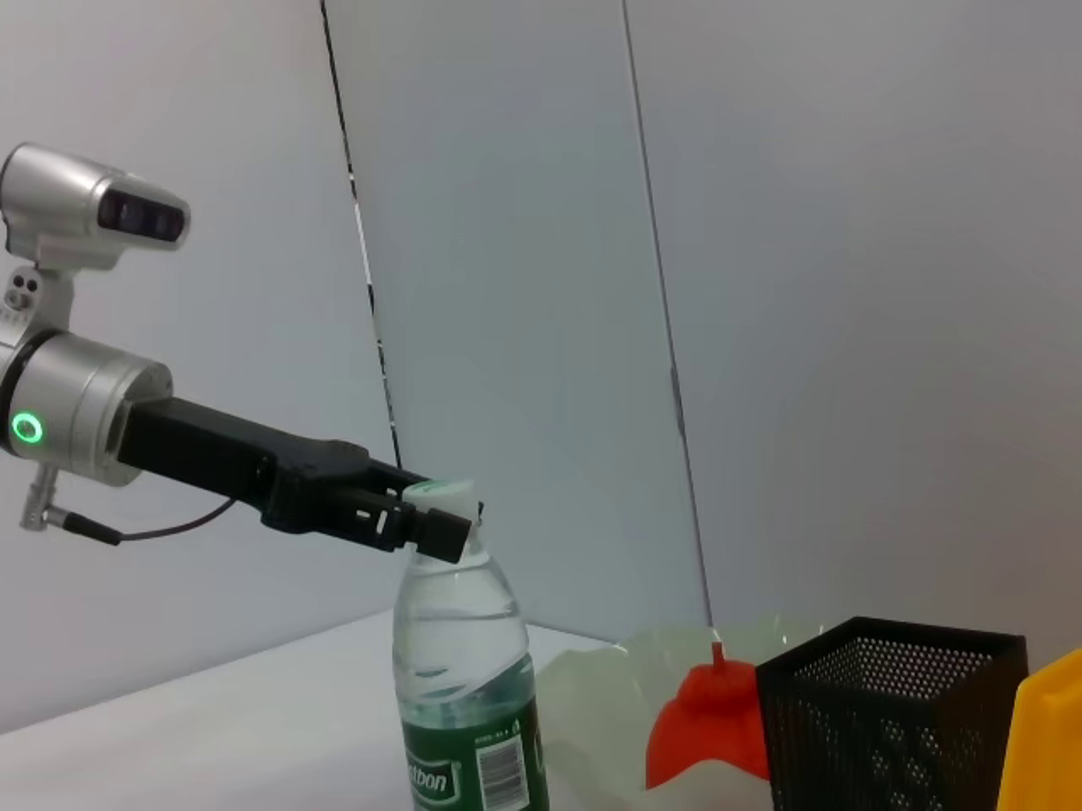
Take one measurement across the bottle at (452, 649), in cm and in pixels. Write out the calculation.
Actual span: about 6.0 cm
Edges: (393, 656), (527, 641)
Span in the image = sqrt((527 - 393)^2 + (656 - 641)^2) = 135 px
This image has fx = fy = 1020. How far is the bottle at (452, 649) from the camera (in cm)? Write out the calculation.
Depth = focal length * actual span / span in the image = 1020 * 6.0 / 135 = 45.3 cm
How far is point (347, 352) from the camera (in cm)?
100.9
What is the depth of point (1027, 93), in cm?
48.7
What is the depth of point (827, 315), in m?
0.597
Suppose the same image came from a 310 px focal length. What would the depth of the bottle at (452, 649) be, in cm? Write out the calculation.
Depth = focal length * actual span / span in the image = 310 * 6.0 / 135 = 13.8 cm
